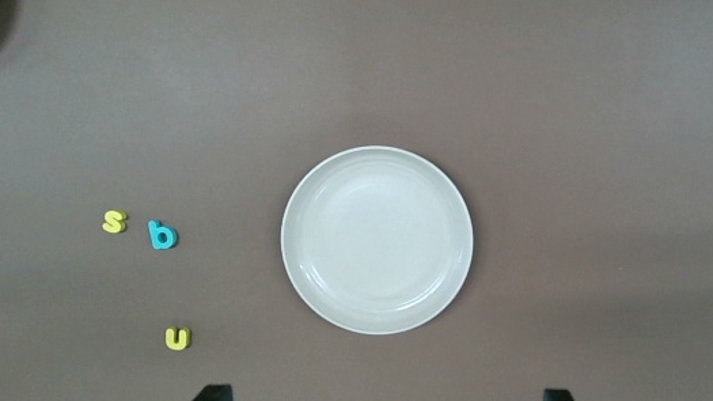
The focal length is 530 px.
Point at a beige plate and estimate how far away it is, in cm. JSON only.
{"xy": [379, 239], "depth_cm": 56.2}
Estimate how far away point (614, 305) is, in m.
0.570
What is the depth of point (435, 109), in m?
0.547
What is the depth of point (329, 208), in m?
0.557
